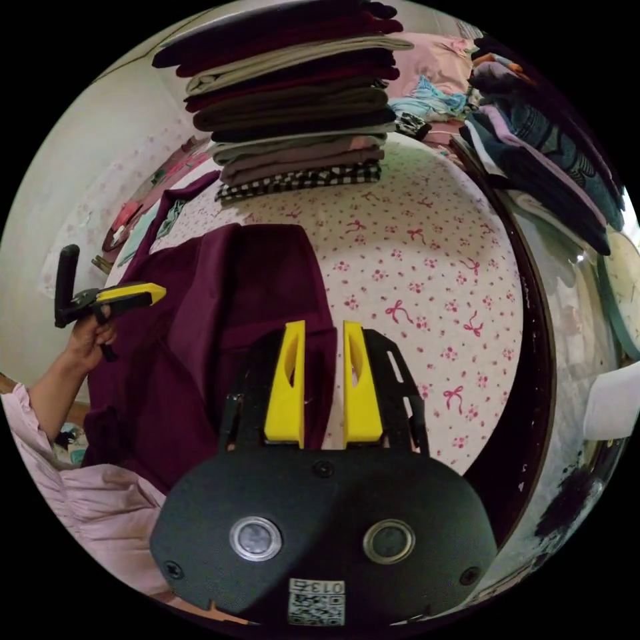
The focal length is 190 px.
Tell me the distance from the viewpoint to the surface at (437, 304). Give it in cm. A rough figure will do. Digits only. 20
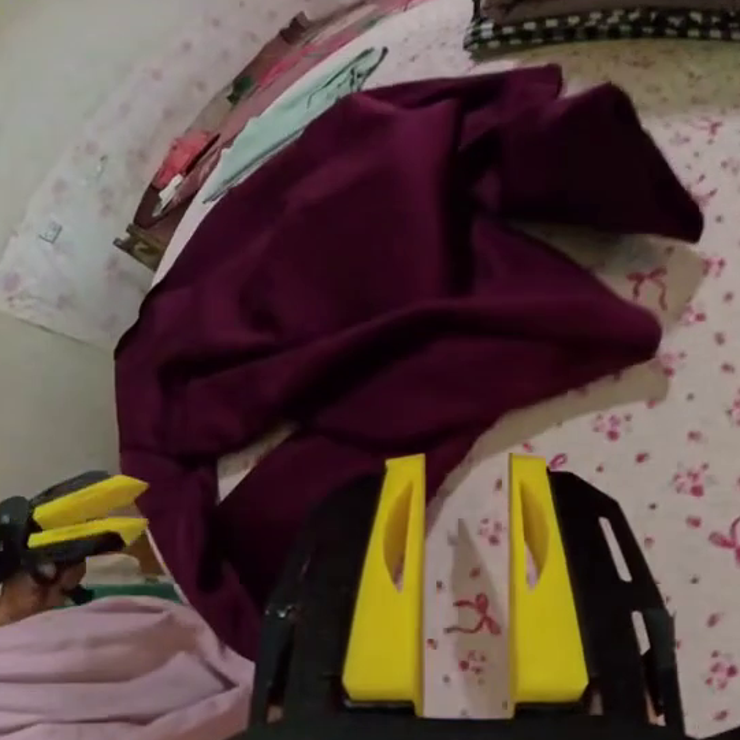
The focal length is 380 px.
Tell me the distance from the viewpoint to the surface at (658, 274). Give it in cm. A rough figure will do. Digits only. 18
